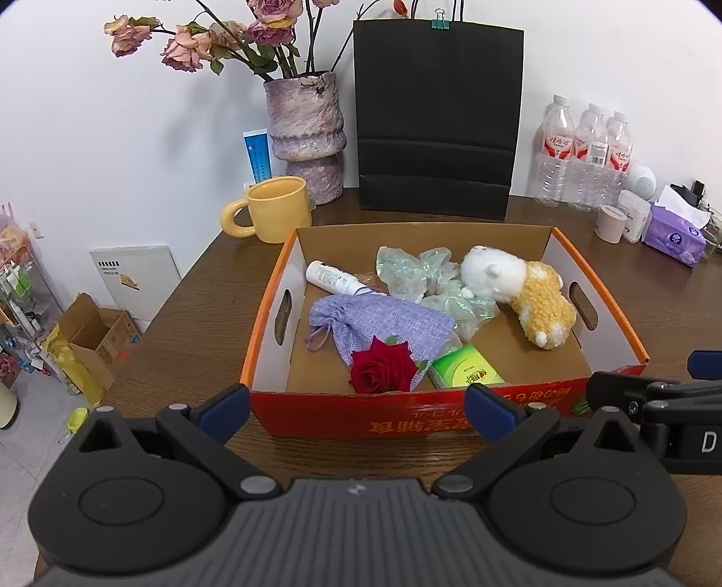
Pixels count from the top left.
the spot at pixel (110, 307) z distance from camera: 43.5 inches.
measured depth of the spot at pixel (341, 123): 20.9 inches.
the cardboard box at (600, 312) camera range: 10.9 inches.
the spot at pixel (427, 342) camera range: 11.3 inches.
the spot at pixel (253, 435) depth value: 10.6 inches.
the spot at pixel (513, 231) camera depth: 14.9 inches.
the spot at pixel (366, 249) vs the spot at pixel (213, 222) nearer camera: The spot at pixel (366, 249).
